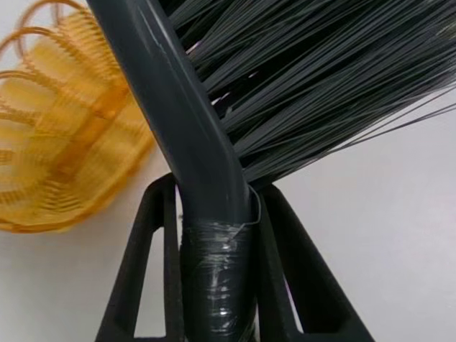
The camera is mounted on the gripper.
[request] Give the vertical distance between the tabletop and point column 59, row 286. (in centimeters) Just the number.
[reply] 0.0
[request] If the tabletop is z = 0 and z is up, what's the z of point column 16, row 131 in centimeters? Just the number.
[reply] 2.9
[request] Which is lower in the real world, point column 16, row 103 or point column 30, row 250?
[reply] point column 30, row 250
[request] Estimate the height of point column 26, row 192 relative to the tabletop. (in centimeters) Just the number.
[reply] 2.5
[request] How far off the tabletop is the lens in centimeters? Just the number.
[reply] 26.9
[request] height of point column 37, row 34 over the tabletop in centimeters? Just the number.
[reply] 4.6
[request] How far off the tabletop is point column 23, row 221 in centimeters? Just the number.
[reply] 4.1
